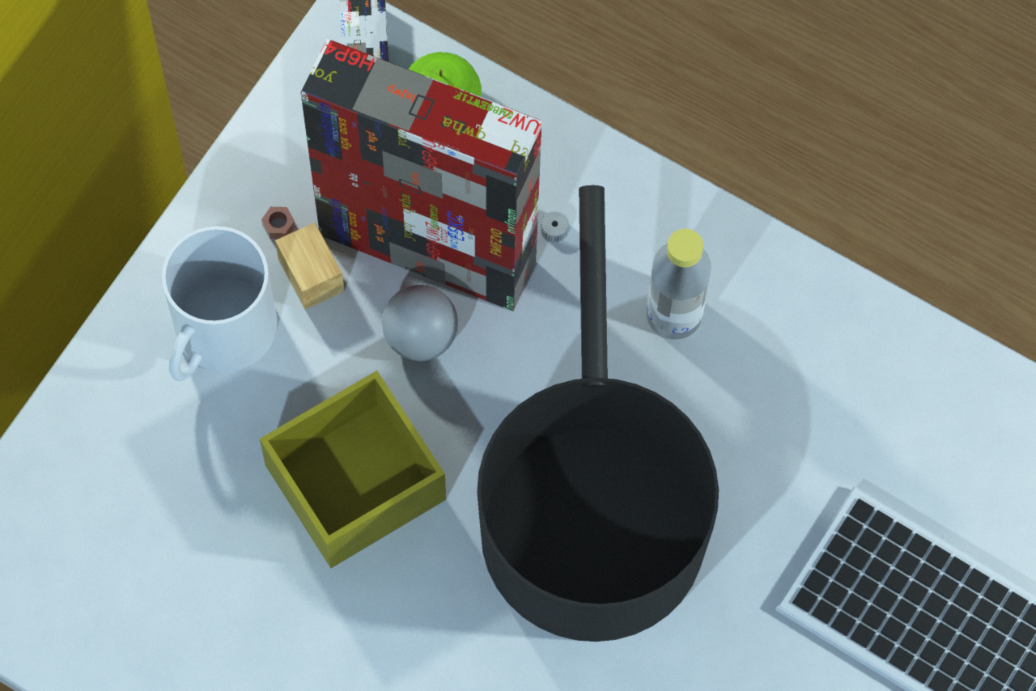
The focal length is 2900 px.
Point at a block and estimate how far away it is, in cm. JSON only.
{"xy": [309, 265], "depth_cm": 254.4}
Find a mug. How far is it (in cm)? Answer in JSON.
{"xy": [218, 301], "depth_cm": 257.4}
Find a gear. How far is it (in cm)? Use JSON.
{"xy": [554, 226], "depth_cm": 259.3}
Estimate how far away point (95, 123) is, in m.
3.107
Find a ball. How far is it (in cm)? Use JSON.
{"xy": [419, 323], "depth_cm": 250.3}
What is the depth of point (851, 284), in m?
2.590
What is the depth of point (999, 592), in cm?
247.0
